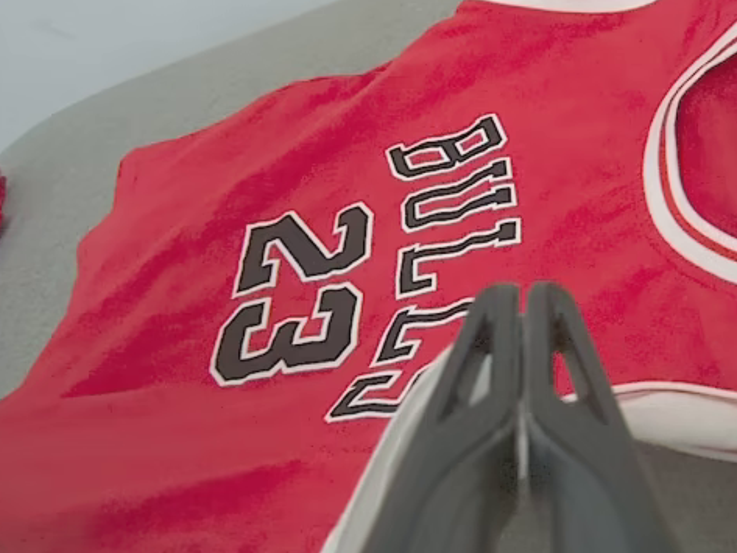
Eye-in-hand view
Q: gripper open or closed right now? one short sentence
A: The gripper looks closed, with its fingertips together.
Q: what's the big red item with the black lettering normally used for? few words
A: wearing, typically for basketball
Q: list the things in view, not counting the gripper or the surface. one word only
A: jersey
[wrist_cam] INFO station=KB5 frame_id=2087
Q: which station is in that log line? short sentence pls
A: The station is KB5.
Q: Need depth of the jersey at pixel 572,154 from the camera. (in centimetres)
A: 32.0
